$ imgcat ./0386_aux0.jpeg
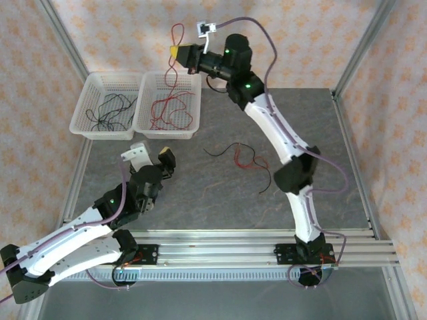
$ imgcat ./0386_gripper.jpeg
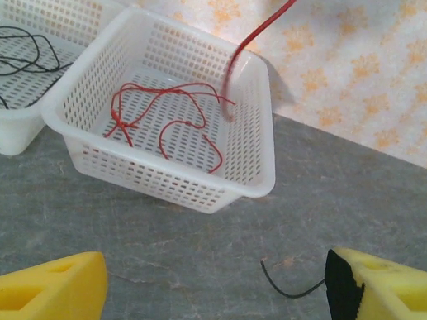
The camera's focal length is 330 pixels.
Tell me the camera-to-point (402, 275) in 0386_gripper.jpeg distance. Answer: 0.074 metres
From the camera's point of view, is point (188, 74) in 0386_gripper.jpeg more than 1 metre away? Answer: No
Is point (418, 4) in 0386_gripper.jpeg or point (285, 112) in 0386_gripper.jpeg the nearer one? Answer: Point (418, 4) in 0386_gripper.jpeg
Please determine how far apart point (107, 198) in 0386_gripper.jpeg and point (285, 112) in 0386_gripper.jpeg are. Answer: 0.427 metres
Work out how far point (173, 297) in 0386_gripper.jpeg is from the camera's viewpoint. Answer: 0.351 metres
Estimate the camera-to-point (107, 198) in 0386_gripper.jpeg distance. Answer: 0.403 metres
